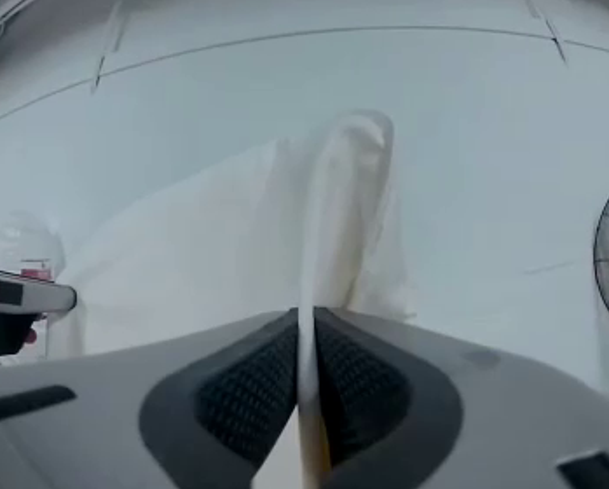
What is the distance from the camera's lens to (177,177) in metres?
1.016

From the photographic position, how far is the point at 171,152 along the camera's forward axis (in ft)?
3.349

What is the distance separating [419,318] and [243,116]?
1037mm

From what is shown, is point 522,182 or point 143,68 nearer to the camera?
point 522,182

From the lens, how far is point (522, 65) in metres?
0.825

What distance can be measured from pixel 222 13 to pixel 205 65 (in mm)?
360

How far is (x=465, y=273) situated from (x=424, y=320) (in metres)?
0.222

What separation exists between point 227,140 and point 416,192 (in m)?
0.769

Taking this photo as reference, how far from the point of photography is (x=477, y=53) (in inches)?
33.65

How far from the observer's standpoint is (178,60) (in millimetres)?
1026

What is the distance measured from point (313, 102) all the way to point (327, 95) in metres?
0.065

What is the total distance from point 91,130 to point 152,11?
0.823 m

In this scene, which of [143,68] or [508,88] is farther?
[143,68]

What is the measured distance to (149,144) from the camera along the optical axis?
3.402 feet

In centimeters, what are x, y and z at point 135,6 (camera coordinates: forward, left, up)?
(108.2, 113.3, 146.5)

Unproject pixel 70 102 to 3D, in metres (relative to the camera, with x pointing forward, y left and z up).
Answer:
(1.120, 1.429, 0.769)

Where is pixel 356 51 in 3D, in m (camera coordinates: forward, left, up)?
(0.923, -0.230, 0.818)

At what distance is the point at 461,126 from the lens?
878 mm

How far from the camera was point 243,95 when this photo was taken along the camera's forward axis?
3.224 ft

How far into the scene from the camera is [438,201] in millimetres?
896
